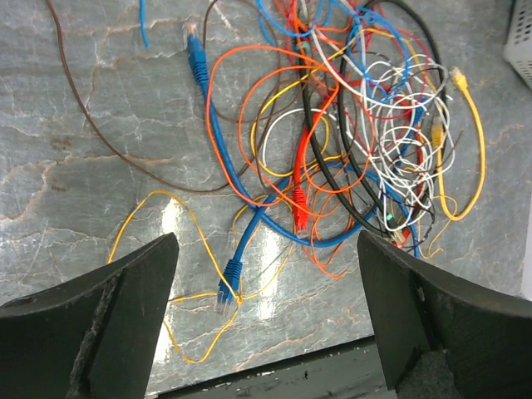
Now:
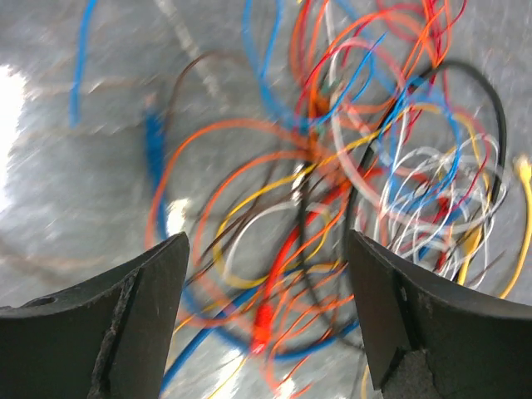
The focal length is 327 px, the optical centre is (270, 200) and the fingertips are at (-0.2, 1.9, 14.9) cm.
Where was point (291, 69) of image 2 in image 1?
[276, 6]
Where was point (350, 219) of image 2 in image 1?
[342, 122]
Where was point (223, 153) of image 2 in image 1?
[243, 71]
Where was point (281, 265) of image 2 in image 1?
[302, 160]
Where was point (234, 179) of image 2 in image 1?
[254, 90]
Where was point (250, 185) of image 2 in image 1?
[266, 95]
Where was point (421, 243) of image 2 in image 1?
[400, 141]
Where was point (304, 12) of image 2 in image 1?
out of view
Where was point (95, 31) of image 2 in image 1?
out of view
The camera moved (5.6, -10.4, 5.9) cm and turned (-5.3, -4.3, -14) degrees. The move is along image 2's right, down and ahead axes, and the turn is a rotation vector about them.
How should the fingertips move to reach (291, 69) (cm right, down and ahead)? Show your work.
In image 1: (276, 6)
Lens distortion: small
Without the rotation = (276, 6) rotated by (5.3, 4.3, 14) degrees = (356, -28)
Disparity in y = -28 - 69 = -97 px
Pixels from centre = -28 - 200 = -228 px
Depth = (focal length · move down - pixels from centre · move ahead) / disparity = (327 · (-10.4) - (-228) · 5.9) / (-97) = (-3400.8 - (-1345.2)) / (-97) = -2055.6 / (-97) = 21.2 cm
Right of the camera ≈ 1.3 cm
Down from the camera ≈ -8.6 cm
From the fingertips = (right, down, depth) - fingertips = (1.3, -8.6, 21.2) - (-0.2, 1.9, 14.9) = (1.5, -10.5, 6.3) cm
Would closing now pinch that exact spot? no
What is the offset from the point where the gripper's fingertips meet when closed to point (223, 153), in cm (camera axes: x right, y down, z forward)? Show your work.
In image 1: (243, 71)
Lens distortion: small
Without the rotation = (243, 71) rotated by (5.3, 4.3, 14) degrees = (304, 35)
Disparity in y = 35 - 153 = -118 px
Pixels from centre = 35 - 200 = -165 px
Depth = (focal length · move down - pixels from centre · move ahead) / disparity = (327 · (-10.4) - (-165) · 5.9) / (-118) = (-3400.8 - (-973.5)) / (-118) = -2427.3 / (-118) = 20.6 cm
Right of the camera = (x - centre x) · depth / focal length = (223 - 270) · 20.6 / 327 = -3.0 cm
Down from the camera = (y - centre y) · depth / focal length = (153 - 200) · 20.6 / 327 = -3.0 cm
From the fingertips = (right, down, depth) - fingertips = (-3.0, -3.0, 20.6) - (-0.2, 1.9, 14.9) = (-2.8, -4.9, 5.7) cm
Would closing now pinch that exact spot? no
